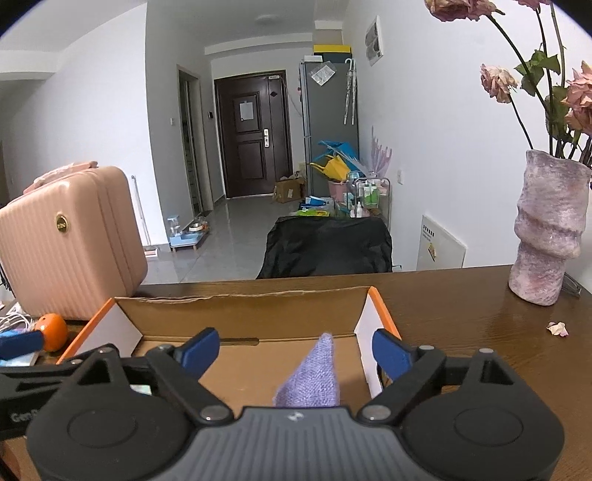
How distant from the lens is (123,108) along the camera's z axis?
188.7 cm

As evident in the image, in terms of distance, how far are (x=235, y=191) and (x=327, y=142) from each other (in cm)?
249.3

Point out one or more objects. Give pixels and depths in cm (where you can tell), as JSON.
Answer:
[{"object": "floor tiles", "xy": [236, 236], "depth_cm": 292.0}, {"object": "cardboard box", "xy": [240, 310], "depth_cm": 30.3}, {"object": "vase", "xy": [547, 229]}, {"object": "wooden table", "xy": [462, 307], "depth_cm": 34.8}]

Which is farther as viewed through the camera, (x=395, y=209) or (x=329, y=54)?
(x=329, y=54)

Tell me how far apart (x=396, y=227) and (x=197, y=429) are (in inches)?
70.71

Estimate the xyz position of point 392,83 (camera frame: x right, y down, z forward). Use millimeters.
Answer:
(601, -1163, 1384)

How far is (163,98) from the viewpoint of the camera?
7.244 feet

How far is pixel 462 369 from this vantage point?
0.076m

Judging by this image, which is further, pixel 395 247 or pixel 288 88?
pixel 288 88

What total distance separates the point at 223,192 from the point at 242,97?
164.9 centimetres

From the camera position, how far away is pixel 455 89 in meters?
0.760

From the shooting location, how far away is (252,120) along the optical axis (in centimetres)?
392.9

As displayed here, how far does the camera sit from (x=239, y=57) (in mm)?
3336

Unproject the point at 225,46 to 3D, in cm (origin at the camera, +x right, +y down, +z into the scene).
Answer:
(-109.4, -337.2, 308.5)

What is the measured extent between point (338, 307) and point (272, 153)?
4.354 metres

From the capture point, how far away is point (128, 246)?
385 mm

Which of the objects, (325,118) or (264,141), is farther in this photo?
(264,141)

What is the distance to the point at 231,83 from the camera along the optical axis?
11.817ft
